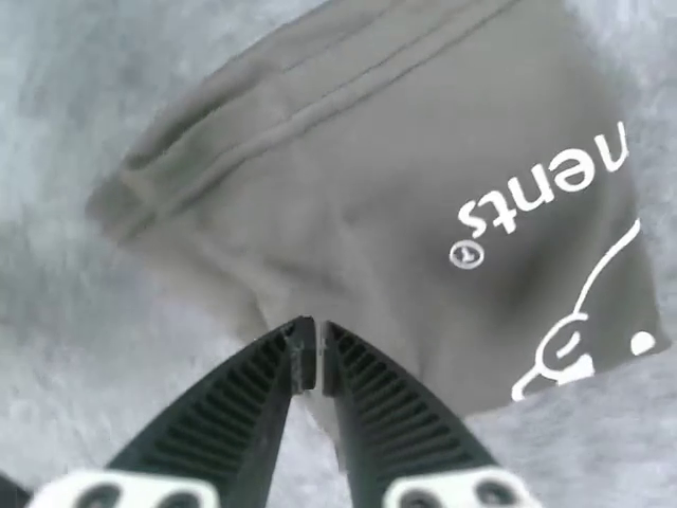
From the viewpoint of this shot, is the olive shirt at pixel (371, 180) under 7 centimeters away? Return a boolean.
=> False
From the viewpoint of this shot, is the spot at pixel (398, 218) under 30 centimeters away? Return a boolean.
=> True
From the viewpoint of this shot, is the spot at pixel (661, 180) under 13 centimeters away? Return a boolean.
=> False
From the viewpoint of this shot, is the spot at pixel (582, 25) under 40 centimeters away? Return a boolean.
=> True
